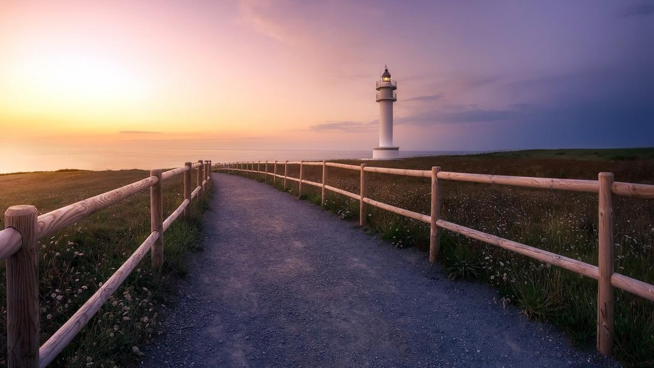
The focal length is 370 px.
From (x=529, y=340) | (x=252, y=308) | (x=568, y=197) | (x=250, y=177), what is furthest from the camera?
(x=250, y=177)

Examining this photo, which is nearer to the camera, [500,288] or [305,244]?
[500,288]

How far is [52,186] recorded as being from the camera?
21.9 meters

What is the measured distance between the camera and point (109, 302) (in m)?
3.52

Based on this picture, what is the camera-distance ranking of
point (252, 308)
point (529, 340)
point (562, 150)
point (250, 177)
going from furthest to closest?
1. point (562, 150)
2. point (250, 177)
3. point (252, 308)
4. point (529, 340)

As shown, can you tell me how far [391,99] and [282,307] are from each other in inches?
1737

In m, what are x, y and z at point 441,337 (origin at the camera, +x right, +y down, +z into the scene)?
(1.13, 1.52, 3.62)

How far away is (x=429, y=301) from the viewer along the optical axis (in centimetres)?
438

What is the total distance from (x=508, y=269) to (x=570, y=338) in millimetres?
1140

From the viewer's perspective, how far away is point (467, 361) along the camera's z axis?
3240 mm

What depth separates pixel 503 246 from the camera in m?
4.16

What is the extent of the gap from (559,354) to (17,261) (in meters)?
4.02

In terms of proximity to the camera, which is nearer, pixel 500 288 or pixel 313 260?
pixel 500 288

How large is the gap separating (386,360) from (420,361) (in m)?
0.30

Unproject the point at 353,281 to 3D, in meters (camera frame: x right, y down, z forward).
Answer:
(0.36, 1.36, 5.07)

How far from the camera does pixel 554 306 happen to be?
368 cm

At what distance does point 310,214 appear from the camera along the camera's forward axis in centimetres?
988

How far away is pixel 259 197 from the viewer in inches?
533

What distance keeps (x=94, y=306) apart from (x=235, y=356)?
1240 millimetres

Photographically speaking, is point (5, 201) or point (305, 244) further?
point (5, 201)

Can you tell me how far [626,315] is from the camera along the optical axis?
3.24m

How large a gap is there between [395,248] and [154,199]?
12.9 ft

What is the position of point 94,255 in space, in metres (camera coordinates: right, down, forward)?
(-3.08, 0.94, 4.84)
